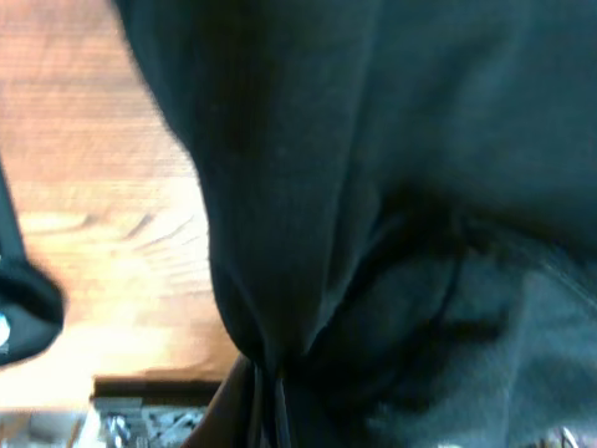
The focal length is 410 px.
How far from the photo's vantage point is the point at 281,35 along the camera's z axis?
18.2 cm

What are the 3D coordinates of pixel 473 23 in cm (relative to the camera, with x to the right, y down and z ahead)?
(8.1, -9.3, 19.2)

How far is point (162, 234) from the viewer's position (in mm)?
268

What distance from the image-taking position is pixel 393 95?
205 mm

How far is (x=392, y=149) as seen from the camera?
0.713 feet

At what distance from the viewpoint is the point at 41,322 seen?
0.957 feet

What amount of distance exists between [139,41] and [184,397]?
11.92 inches

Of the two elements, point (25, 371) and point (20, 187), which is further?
point (25, 371)

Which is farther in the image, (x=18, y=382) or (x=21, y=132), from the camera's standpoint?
(x=18, y=382)

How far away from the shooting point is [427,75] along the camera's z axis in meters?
0.203

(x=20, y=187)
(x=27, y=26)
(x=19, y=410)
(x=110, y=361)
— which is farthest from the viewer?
(x=19, y=410)

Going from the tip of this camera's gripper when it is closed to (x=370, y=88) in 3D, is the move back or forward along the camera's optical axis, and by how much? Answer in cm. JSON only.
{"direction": "forward", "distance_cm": 10.6}

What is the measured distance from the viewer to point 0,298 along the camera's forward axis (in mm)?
268

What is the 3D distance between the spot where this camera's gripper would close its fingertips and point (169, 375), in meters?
0.328

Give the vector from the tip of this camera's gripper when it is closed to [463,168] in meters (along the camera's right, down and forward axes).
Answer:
(0.097, -0.064, 0.131)

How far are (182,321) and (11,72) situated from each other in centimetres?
21.3

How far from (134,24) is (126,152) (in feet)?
0.234

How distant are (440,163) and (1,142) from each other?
0.812 ft

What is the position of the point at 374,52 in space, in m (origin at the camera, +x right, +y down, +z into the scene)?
(0.036, -0.081, 0.194)

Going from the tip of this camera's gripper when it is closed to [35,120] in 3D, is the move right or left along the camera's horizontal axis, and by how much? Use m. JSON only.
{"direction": "left", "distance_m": 0.138}

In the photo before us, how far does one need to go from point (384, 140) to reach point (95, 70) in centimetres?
15.3

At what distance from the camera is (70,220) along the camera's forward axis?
258mm

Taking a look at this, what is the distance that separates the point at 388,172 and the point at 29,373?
38.6 centimetres

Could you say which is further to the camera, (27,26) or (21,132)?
(21,132)

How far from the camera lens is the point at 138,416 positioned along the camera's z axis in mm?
378

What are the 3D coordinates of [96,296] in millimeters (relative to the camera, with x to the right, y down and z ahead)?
(-158, 57, 305)

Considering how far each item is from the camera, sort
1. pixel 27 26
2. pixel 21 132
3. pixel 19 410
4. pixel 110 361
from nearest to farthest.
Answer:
pixel 27 26
pixel 21 132
pixel 110 361
pixel 19 410
